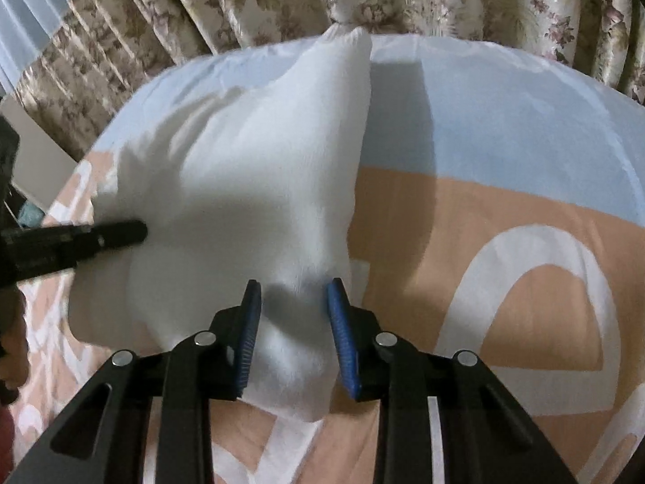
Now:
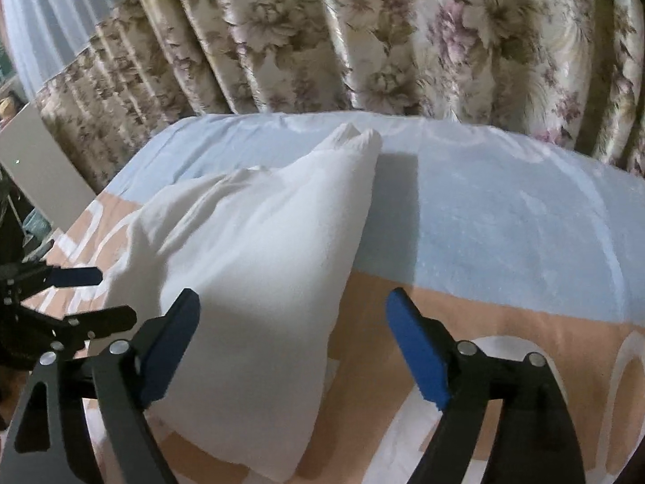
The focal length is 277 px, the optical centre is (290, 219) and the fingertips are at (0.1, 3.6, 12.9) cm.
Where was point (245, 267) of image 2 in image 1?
[245, 166]
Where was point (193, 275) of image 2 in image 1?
[189, 183]
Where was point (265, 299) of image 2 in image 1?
[270, 192]
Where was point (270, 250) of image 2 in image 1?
[269, 148]
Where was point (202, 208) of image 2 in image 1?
[193, 125]
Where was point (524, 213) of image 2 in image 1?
[533, 113]
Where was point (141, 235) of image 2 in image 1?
[131, 158]
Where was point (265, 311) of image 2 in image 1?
[272, 203]
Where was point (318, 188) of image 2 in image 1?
[312, 85]
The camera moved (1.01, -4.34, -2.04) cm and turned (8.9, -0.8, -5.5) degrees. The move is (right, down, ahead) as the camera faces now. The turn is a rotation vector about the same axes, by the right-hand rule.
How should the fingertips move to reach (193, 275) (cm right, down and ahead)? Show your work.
In image 1: (189, 183)
Lens distortion: too large to triangulate
Estimated depth ≈ 20.6 cm
Right of the camera ≈ -7.7 cm
Down from the camera ≈ 4.5 cm
From the fingertips = (right, down, depth) − fingertips = (-7.7, 4.5, 20.6) − (0.1, 3.6, 12.9) = (-7.8, 0.9, 7.7) cm
Would the fingertips close on that exact spot? no
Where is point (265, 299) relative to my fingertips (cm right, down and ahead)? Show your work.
In image 1: (270, 192)
Lens distortion: small
Without the rotation = (270, 192) rotated by (-8.9, 0.8, 5.5) degrees = (275, 233)
Disparity in y = 233 − 299 = -66 px
Pixels from centre = 233 − 219 = 14 px
Depth = (focal length × move down − pixels from centre × move ahead) ÷ disparity = (277 × (-4.34) − 14 × (-2.04)) ÷ (-66) = (-1202.18 − (-28.56)) ÷ (-66) = -1173.62 ÷ (-66) = 17.8 cm
Right of the camera ≈ -1.7 cm
Down from the camera ≈ 5.3 cm
From the fingertips = (right, down, depth) − fingertips = (-1.7, 5.3, 17.8) − (0.1, 3.6, 12.9) = (-1.8, 1.7, 4.9) cm
Would the fingertips close on that exact spot? no
